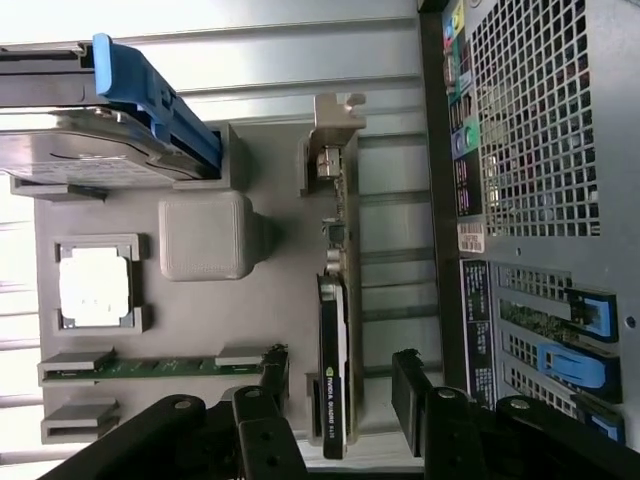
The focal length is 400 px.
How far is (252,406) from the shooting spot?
0.319 feet

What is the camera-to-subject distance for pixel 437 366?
0.273m

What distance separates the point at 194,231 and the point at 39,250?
0.204 m

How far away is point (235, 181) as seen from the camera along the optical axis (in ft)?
0.777

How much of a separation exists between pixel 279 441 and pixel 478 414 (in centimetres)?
5.1

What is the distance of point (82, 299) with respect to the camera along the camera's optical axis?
249 mm

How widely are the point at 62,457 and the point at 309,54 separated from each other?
33.0 cm

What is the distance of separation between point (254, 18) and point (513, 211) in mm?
210

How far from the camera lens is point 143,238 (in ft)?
0.857

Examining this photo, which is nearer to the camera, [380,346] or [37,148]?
[37,148]

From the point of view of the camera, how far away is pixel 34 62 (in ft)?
0.376

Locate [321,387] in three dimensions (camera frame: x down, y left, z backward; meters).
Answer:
(0.072, -0.001, -0.198)

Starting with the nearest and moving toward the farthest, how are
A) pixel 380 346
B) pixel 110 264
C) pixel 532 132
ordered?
pixel 532 132
pixel 110 264
pixel 380 346

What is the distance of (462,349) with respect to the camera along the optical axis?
259 mm

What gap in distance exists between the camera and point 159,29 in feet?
0.873

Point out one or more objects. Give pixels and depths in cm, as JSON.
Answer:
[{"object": "memory stick", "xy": [149, 368], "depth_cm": 24.8}, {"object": "hard drive", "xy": [79, 149], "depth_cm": 14.5}, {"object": "square silver chip", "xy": [94, 285], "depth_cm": 24.9}, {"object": "gpu", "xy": [334, 340], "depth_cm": 19.1}, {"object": "grey tray", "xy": [256, 311], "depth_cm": 26.7}]

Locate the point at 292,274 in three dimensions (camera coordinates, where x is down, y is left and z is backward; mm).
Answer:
(20, 18, -268)

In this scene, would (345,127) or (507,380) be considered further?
(507,380)
